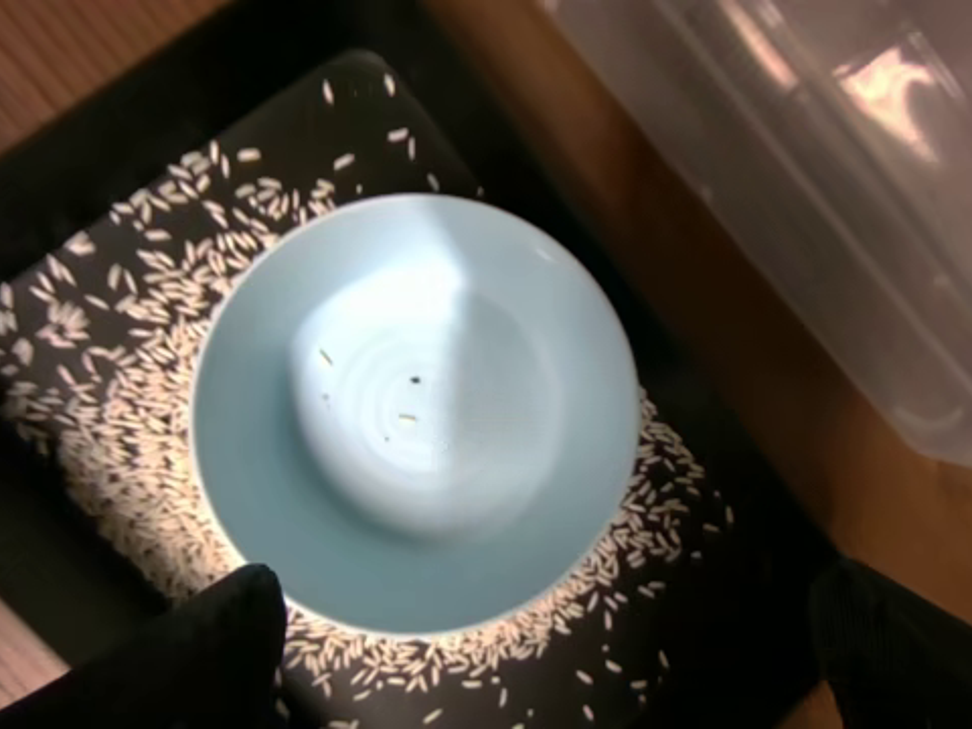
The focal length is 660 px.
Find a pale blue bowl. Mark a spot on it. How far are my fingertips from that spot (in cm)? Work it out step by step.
Where the fingertips would meet: pixel (543, 598), depth: about 9.5 cm
Pale blue bowl: pixel (416, 403), depth: about 22.4 cm
Forward = object depth - fingertip depth = 22.4 - 9.5 = 12.9 cm
Right of the fingertips: about -4.5 cm
Down from the fingertips: about -2.1 cm
Distance = sqrt(forward^2 + right^2 + down^2) = sqrt(12.9^2 + (-4.5)^2 + (-2.1)^2) = 13.8 cm
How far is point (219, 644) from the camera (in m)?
0.078
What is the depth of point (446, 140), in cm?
22.8
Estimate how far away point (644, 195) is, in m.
0.242
